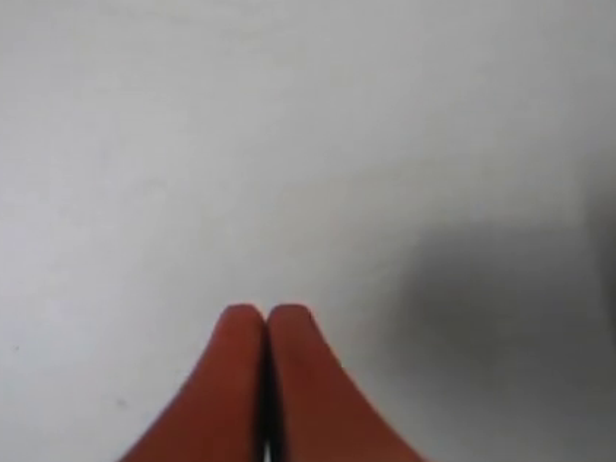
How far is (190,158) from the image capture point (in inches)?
6.62

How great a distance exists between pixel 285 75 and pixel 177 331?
0.066 meters

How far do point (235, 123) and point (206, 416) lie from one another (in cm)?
9.5

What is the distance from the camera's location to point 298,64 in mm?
164

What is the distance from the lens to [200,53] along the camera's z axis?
0.166 m

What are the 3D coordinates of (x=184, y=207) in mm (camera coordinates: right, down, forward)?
(-29, -5, 169)

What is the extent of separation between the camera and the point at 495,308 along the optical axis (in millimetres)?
165

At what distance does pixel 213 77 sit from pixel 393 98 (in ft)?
0.138

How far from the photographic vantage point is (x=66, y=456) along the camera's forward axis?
0.176 meters

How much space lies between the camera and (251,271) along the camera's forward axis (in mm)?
169

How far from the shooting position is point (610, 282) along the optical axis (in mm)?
162

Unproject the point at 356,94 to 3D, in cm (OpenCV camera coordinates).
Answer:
(1.1, -3.1, 16.4)

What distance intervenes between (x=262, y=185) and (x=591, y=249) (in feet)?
0.240

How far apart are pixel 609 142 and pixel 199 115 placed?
91mm

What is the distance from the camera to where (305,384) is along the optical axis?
0.091m

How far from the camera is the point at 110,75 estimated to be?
169 millimetres

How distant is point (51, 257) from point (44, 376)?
0.095 ft

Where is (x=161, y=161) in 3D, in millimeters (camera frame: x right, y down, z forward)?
(-35, -17, 169)
